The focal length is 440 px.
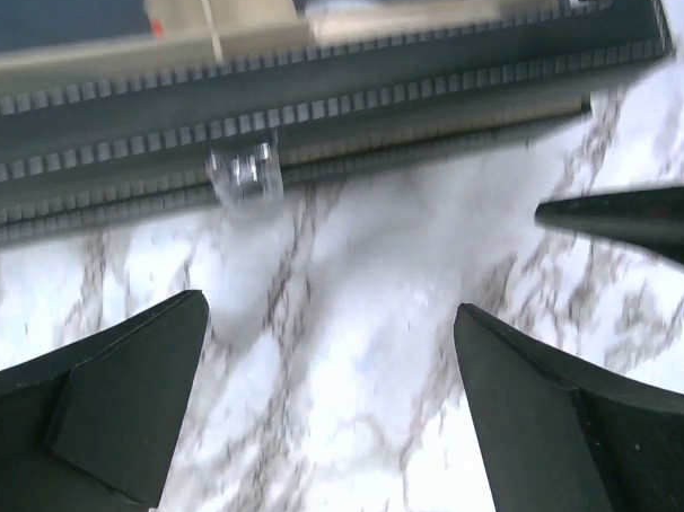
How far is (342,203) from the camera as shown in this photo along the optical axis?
0.792 feet

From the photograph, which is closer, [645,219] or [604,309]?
[645,219]

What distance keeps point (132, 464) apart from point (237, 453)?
14.4 centimetres

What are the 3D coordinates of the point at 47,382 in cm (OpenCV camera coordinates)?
(-5.0, 2.1, 7.4)

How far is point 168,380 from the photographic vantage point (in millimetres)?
119

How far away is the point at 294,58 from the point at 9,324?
192 mm

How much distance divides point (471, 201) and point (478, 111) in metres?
0.089

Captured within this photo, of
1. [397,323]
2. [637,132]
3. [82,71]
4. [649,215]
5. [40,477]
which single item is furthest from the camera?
[637,132]

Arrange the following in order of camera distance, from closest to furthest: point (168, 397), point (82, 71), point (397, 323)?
point (168, 397) → point (82, 71) → point (397, 323)

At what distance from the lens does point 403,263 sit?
24.6 centimetres

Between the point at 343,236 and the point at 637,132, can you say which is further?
the point at 637,132

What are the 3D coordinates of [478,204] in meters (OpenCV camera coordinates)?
(0.078, -0.029, 0.253)

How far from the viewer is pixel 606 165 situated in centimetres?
26.6

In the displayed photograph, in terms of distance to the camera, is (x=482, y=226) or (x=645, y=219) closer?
(x=645, y=219)

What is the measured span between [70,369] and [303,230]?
0.533ft

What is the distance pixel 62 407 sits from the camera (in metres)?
0.075

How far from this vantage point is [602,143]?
26.6 centimetres

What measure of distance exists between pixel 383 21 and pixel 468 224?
0.117 m

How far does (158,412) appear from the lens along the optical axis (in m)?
0.113

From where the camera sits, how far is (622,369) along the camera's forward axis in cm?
26.6

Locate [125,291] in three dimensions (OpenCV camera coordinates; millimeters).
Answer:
(-110, 18, 224)

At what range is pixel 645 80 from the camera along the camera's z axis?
271mm

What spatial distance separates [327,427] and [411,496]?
0.063 m
